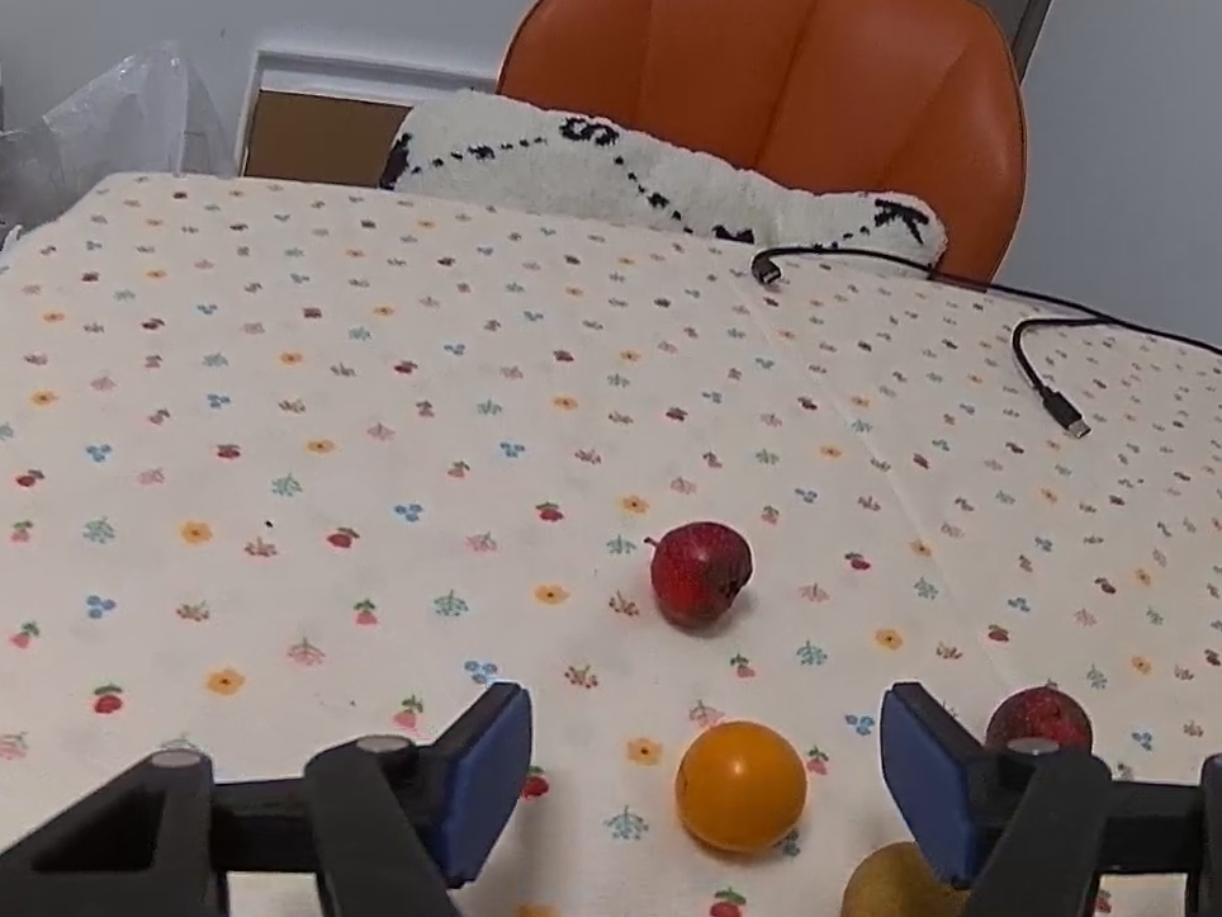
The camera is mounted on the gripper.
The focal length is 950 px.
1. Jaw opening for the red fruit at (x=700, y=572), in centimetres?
2.3 centimetres
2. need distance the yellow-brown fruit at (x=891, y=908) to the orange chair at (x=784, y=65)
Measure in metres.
0.822 metres
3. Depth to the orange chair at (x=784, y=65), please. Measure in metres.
0.829 metres
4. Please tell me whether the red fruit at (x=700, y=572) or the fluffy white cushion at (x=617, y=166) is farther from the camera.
The fluffy white cushion
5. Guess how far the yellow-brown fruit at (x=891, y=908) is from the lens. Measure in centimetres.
15.3 centimetres
